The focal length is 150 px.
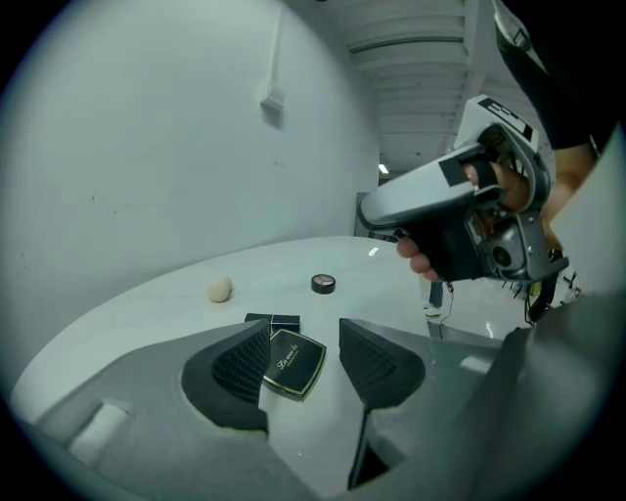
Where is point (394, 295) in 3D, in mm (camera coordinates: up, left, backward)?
(-93, -167, -267)

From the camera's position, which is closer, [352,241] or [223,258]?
[223,258]

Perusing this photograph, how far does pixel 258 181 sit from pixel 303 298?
1.437ft

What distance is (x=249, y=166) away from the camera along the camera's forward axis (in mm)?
443

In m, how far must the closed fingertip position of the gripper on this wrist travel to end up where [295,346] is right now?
0.069

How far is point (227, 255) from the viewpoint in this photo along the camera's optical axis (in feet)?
1.403

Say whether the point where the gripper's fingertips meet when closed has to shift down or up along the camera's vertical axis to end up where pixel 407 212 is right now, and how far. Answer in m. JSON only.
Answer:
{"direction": "up", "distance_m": 0.075}

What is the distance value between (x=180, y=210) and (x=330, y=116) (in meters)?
0.972

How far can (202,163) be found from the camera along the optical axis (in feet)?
1.058

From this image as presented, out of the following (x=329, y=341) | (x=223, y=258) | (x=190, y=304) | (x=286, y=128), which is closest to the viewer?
(x=329, y=341)

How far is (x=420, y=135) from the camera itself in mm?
2224

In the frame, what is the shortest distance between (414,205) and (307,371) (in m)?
0.164

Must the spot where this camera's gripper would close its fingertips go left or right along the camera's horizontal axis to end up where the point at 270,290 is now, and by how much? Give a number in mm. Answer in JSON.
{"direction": "left", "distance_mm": 89}

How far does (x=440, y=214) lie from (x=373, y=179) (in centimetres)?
199.0

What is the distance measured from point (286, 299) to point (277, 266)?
0.461 feet

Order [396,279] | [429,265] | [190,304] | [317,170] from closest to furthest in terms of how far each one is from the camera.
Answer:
[429,265], [190,304], [396,279], [317,170]

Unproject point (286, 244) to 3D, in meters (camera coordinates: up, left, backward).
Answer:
(0.018, 0.101, -0.583)

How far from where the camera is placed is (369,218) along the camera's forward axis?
97 millimetres

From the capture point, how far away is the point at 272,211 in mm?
563

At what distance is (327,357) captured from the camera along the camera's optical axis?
0.149 metres

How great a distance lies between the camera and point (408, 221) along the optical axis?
3.52 inches

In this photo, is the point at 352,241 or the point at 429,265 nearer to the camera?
the point at 429,265

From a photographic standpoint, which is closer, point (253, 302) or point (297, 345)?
point (297, 345)

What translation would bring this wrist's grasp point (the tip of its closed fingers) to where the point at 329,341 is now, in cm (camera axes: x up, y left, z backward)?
(-6.7, -1.5, -6.1)

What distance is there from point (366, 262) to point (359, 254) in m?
0.068

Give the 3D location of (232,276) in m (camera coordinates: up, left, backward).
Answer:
(-0.065, 0.184, -0.317)

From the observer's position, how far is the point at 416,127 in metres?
1.999
